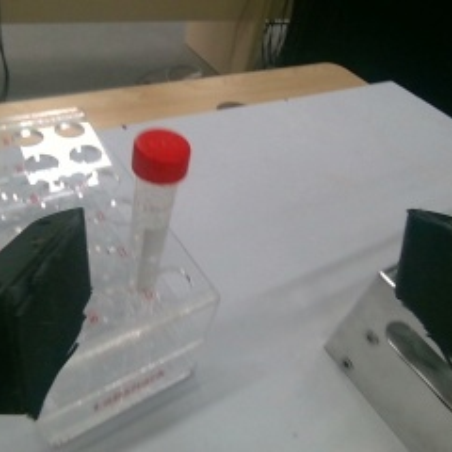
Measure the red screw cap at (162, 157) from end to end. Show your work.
True size ≈ 2.0 cm
Edges: (132, 157), (189, 157)
Size in the image = 189 - 132 = 57 px
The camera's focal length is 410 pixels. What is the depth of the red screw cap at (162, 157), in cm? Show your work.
Distance = focal length * true size / size in the image = 410 * 2.0 / 57 = 14.4 cm
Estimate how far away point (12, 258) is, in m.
0.072
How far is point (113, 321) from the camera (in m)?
0.156
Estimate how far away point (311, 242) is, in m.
0.309
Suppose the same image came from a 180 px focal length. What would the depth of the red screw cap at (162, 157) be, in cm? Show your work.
Distance = focal length * true size / size in the image = 180 * 2.0 / 57 = 6.3 cm
